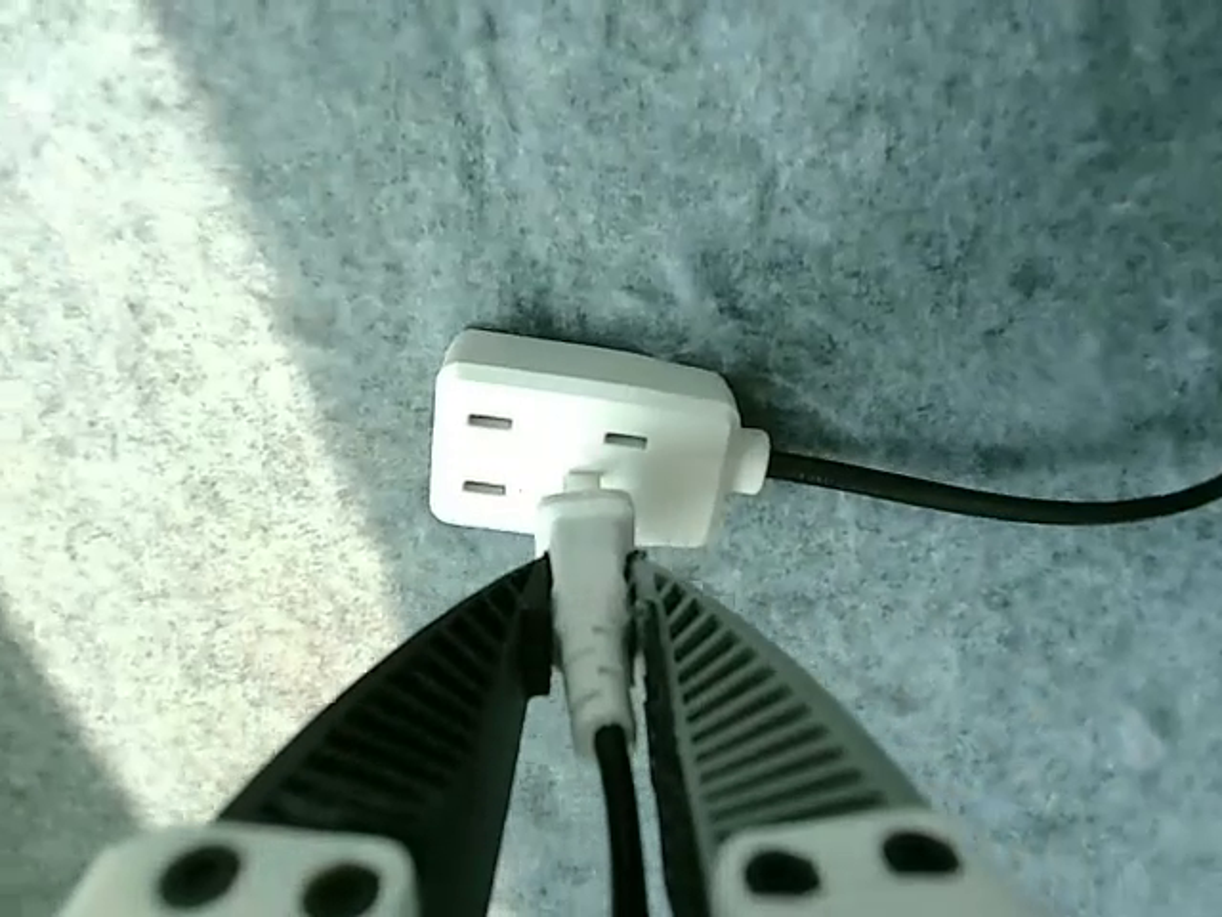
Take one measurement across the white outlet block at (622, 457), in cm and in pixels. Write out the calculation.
Physical span ≈ 5.7 cm
Opposite edges: (432, 430), (763, 478)
Apparent span = √((763 − 432)² + (478 − 430)²) = 334 px
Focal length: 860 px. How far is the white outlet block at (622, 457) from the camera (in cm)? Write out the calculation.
Distance from the camera = focal length × physical span ÷ apparent span = 860 × 5.7 ÷ 334 = 14.7 cm
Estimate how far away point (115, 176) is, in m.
0.141
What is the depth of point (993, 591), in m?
0.170
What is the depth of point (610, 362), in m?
0.143
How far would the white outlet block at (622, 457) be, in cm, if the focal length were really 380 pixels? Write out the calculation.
Distance from the camera = focal length × physical span ÷ apparent span = 380 × 5.7 ÷ 334 = 6.5 cm
